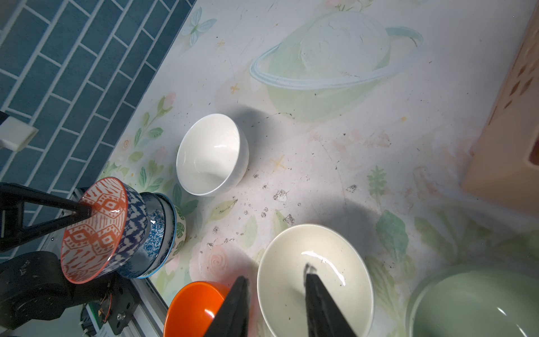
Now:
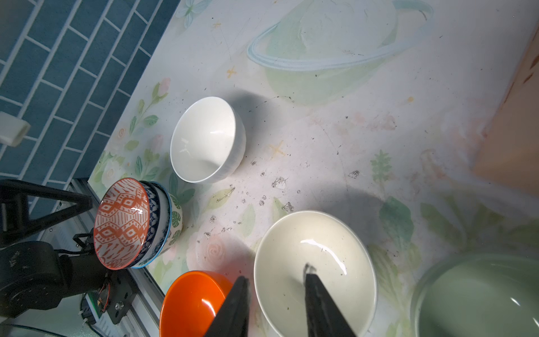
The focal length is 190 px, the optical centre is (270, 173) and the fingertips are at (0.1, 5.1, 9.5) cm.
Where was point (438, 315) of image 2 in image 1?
[431, 325]
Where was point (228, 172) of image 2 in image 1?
[232, 184]
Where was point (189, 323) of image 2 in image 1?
[192, 333]
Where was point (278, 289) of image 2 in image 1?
[280, 300]
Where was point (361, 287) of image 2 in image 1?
[359, 297]
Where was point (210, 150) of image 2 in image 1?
[214, 163]
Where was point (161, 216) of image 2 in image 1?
[166, 228]
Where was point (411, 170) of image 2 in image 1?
[405, 185]
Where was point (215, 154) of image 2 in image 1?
[219, 167]
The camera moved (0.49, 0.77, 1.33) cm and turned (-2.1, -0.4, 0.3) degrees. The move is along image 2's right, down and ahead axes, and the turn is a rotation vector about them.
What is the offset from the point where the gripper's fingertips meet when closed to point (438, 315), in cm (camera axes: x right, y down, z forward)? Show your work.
In image 1: (431, 325)
Lens distortion: small
With the camera's turn undone = (431, 325) rotated by (2.1, 0.4, -0.3) degrees = (430, 314)
Shift in x = 430 - 438 = -8 px, too small to triangulate
Depth by eye ~ 17.6 cm
Right of the camera ~ 15.6 cm
Down from the camera ~ 12.3 cm
From the fingertips = (right, down, depth) - fingertips = (15.6, 12.3, 17.6) - (0.1, 5.1, 9.5) = (15.5, 7.2, 8.1) cm
Between the fingers? no
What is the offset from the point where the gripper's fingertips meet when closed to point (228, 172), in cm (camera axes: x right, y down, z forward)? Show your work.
In image 1: (232, 184)
Lens distortion: small
With the camera's turn undone = (232, 184) rotated by (2.1, 0.4, -0.3) degrees = (233, 177)
Shift in x = 233 - 228 = 5 px, too small to triangulate
Depth by eye ~ 26.7 cm
Right of the camera = (x - centre x) * depth / focal length = (228 - 270) * 26.7 / 190 = -5.9 cm
Down from the camera = (y - centre y) * depth / focal length = (172 - 173) * 26.7 / 190 = -0.1 cm
From the fingertips = (right, down, depth) - fingertips = (-5.9, -0.1, 26.7) - (0.1, 5.1, 9.5) = (-6.0, -5.2, 17.2) cm
Between the fingers? no
